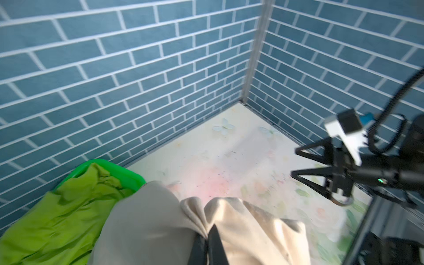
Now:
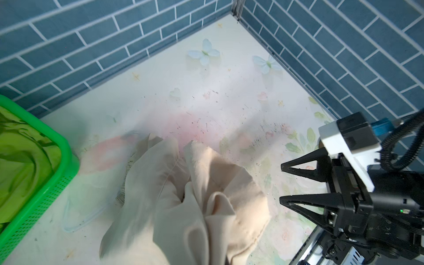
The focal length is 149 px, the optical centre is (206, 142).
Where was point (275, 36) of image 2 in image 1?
[273, 113]
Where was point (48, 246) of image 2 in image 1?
out of view
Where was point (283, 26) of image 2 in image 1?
[277, 108]
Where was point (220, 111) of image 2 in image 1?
[238, 166]
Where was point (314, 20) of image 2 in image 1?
[297, 104]
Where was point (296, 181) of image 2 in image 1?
[311, 222]
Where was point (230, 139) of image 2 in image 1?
[249, 187]
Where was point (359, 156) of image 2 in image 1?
moved
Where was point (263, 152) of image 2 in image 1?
[278, 197]
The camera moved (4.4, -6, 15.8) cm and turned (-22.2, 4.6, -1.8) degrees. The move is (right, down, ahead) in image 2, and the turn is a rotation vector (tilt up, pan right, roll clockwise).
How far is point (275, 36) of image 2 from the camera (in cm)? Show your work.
In image 1: (273, 113)
Lens distortion: small, but non-square pixels can throw off triangulation
Depth: about 57.5 cm
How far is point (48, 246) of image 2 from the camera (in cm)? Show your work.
In image 1: out of view, so can't triangulate
Depth: about 33.5 cm
